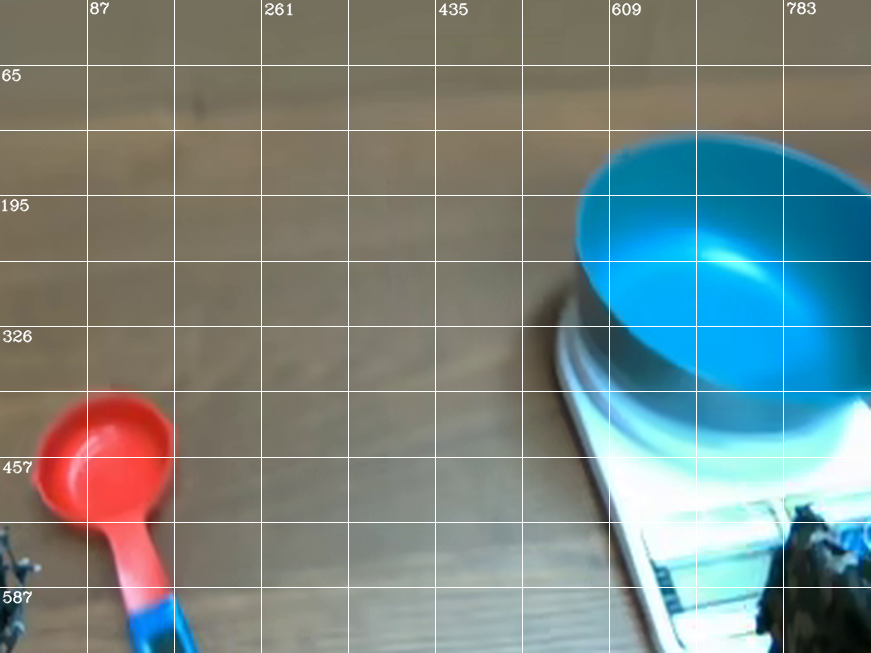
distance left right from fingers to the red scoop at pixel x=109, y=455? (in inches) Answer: left by 5.6in
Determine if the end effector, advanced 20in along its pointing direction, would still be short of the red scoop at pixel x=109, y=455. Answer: no
